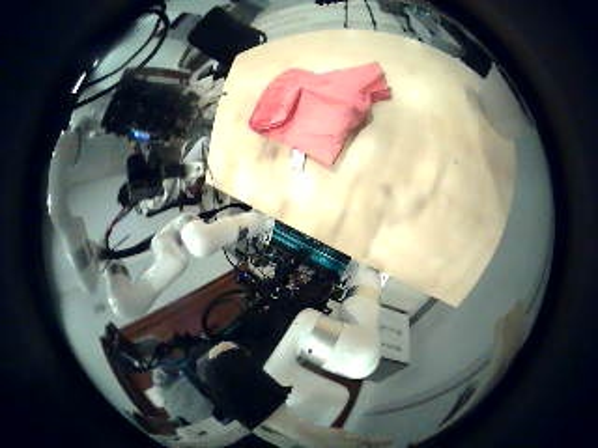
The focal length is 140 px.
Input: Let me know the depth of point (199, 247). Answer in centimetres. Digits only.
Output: 33.0
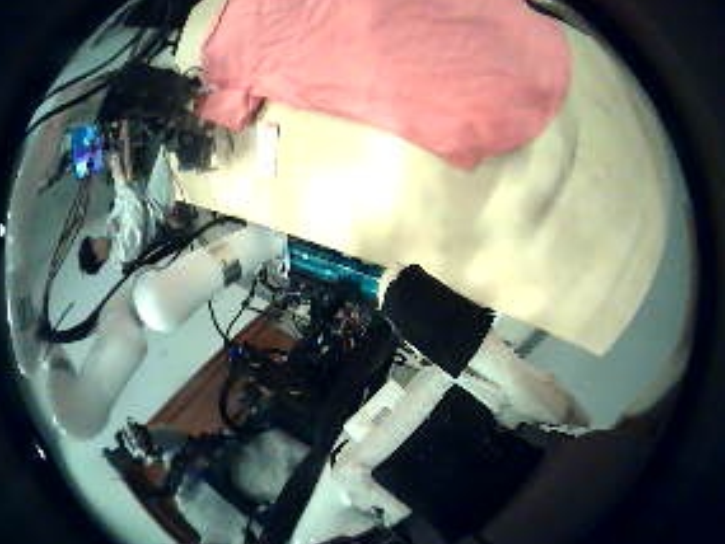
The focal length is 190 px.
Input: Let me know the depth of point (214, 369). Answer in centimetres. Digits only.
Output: 110.1
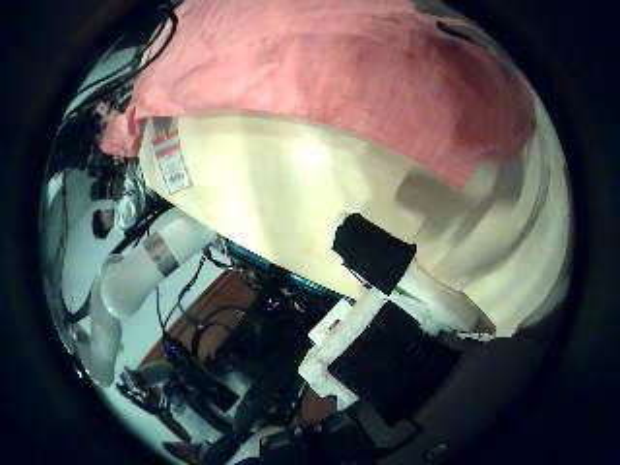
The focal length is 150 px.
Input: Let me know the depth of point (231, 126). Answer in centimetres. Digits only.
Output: 10.9
